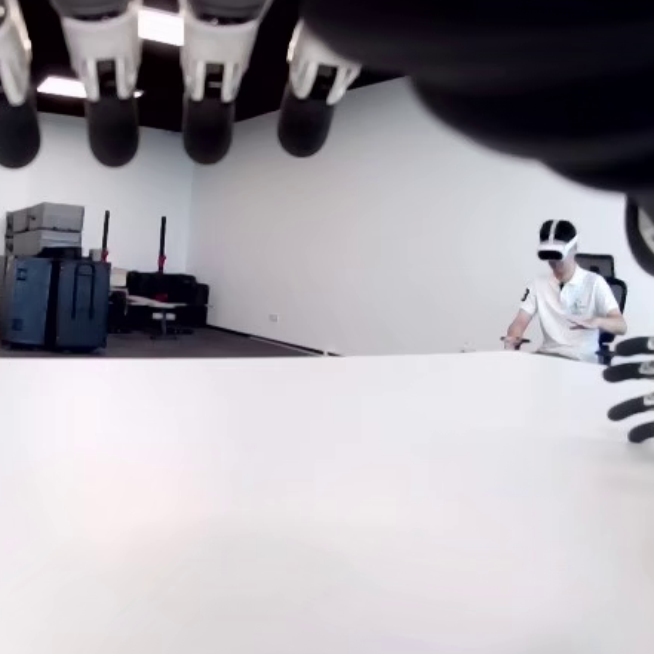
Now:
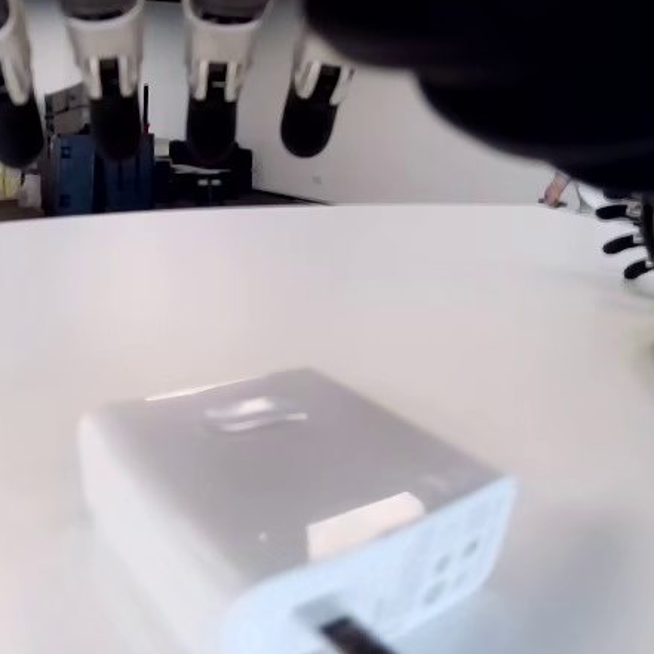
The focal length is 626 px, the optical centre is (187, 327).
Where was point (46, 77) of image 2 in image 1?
[10, 195]
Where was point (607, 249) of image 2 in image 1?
[619, 413]
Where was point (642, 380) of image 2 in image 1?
out of view
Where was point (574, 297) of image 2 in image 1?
[589, 482]
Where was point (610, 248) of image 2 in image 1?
[623, 411]
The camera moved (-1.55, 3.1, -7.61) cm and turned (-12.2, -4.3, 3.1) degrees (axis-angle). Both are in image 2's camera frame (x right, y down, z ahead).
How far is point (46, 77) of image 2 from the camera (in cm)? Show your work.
In image 1: (10, 195)
Lens distortion: too large to triangulate
Depth by eye ≈ 471.3 cm
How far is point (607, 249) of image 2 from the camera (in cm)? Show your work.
In image 1: (619, 413)
Lens distortion: too large to triangulate
Depth by eye ≈ 34.9 cm
